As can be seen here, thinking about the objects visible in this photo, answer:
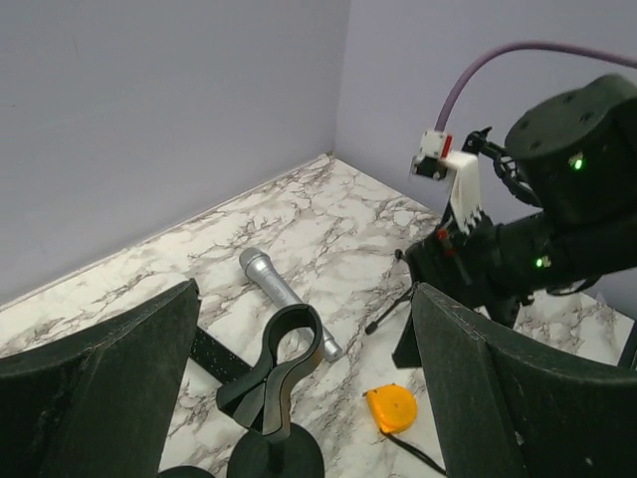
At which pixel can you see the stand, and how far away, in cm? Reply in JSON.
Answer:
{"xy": [271, 403], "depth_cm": 26.8}

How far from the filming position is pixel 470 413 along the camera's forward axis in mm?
93

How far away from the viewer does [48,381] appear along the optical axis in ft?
0.221

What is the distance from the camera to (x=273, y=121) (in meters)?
0.807

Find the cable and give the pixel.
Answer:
(496, 54)

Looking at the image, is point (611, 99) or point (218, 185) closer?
point (611, 99)

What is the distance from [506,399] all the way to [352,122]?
0.919m

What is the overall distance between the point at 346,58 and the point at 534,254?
734 mm

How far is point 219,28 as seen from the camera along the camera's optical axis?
2.026ft

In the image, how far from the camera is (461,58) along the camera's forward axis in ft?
2.298

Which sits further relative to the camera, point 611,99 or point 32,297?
point 32,297

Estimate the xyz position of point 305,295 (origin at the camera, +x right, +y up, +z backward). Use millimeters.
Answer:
(-26, -84, -639)

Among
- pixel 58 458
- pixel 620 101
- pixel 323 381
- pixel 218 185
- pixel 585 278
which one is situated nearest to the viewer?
pixel 58 458

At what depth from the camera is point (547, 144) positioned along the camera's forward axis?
219 millimetres

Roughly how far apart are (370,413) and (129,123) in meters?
0.543

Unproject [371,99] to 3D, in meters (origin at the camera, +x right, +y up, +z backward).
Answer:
(0.113, 0.324, -0.870)

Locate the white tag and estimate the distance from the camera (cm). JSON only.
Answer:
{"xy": [434, 146], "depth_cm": 29.6}

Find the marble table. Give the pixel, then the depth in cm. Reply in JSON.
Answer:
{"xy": [328, 199], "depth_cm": 84.2}

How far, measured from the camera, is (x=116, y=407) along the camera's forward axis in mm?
90

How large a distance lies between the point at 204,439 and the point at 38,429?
45.2cm

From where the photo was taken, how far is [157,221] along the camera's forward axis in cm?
71.7
